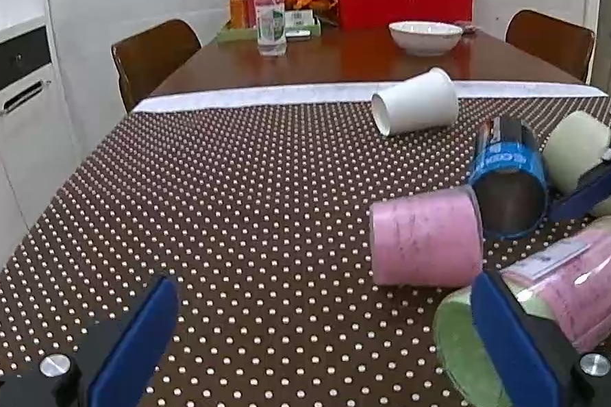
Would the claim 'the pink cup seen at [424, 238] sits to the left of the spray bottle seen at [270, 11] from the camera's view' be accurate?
no

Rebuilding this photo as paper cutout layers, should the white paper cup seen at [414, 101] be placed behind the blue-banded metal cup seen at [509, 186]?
yes

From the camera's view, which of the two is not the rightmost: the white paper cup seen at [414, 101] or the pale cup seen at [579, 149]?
the white paper cup

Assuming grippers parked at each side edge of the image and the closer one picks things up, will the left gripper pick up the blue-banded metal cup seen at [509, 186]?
no

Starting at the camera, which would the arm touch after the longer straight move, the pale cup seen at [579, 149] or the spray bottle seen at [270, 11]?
the spray bottle

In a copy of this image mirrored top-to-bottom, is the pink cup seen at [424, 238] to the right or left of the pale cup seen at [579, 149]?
left

